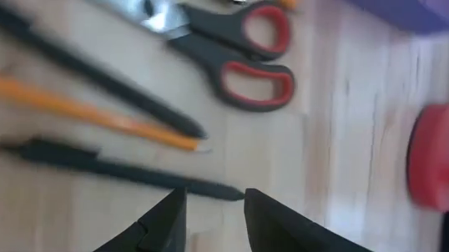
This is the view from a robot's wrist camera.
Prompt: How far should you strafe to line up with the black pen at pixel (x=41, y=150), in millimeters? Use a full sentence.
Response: The side offset from the fingertips to the black pen at pixel (x=41, y=150) works out to 77 mm left.

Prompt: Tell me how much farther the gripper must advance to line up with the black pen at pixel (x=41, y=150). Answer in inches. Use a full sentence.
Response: Measured along the approach axis, the fingertips are short of the black pen at pixel (x=41, y=150) by 0.6 in.

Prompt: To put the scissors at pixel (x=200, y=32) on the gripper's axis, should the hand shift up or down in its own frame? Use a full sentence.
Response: For pointing at the scissors at pixel (x=200, y=32), the required vertical shift in the gripper frame is up.

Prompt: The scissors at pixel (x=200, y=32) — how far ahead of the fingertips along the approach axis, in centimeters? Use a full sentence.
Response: In the pointing direction, the distance still to close between the jaws and the scissors at pixel (x=200, y=32) is 7.3 cm.

